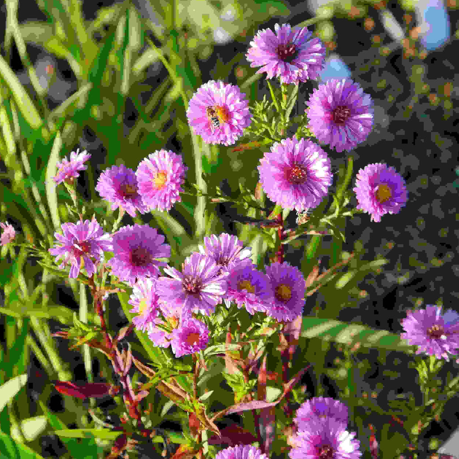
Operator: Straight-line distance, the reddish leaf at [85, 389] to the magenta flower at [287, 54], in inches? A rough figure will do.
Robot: 8 inches.
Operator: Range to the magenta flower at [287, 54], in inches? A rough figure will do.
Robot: 15 inches.
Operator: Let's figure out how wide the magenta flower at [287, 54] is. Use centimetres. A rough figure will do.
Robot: 4 centimetres.
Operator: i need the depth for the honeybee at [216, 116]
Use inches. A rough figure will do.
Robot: 15 inches.
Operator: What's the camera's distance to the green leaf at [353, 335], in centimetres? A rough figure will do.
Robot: 48 centimetres.
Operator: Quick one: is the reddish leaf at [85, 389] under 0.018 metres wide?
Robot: Yep.
